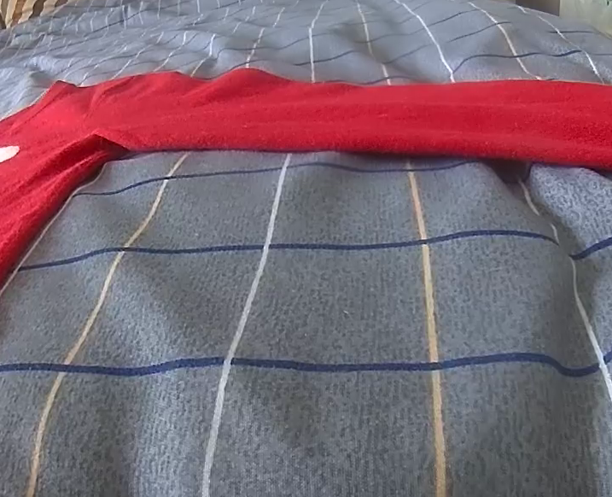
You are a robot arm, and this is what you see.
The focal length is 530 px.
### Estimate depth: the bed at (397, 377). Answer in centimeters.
11.6 cm.

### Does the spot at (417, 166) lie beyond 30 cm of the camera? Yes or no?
No.

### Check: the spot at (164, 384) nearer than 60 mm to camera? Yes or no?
No.

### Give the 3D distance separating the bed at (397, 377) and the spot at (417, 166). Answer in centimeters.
10.6 cm.

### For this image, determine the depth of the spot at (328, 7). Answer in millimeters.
659 mm.

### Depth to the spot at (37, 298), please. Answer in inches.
6.3 in.

